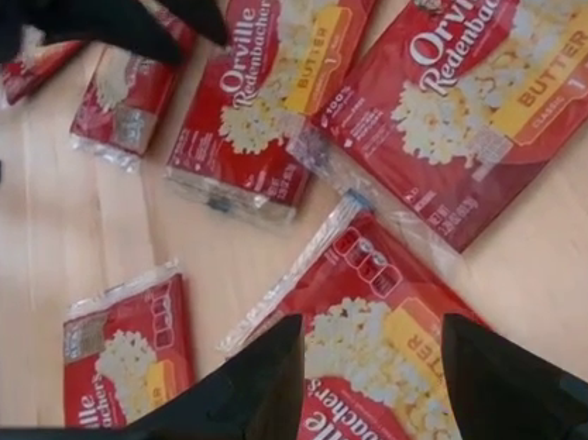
Prompt: Work out whether, in its camera frame, the gripper shifts up or down to point straight at the red popcorn bag at column 484, row 75. Format: JSON
Response: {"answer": "up"}

Prompt: Side offset from my fingertips to the red popcorn bag at column 484, row 75? Report lengths in cm. Format: JSON Positive means right.
Response: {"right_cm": 5.3}

Prompt: How far does the arm still need to advance before the fingertips are even with the red popcorn bag at column 484, row 75? Report lengths in cm. Format: JSON
Response: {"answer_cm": 11.4}

